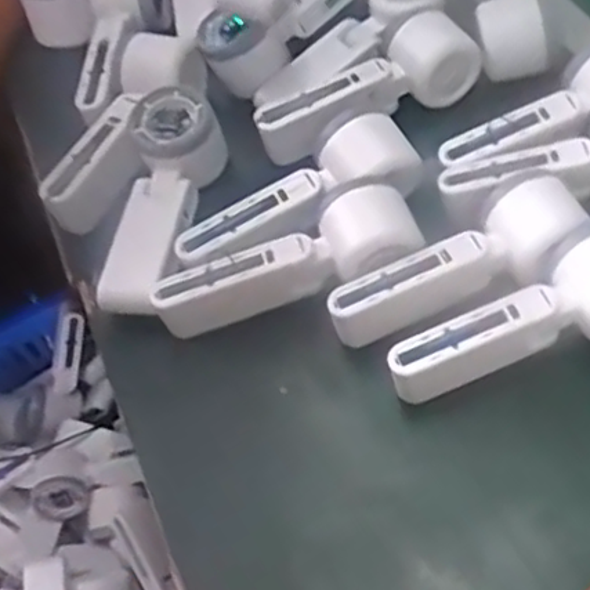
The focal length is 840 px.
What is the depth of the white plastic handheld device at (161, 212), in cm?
56.7
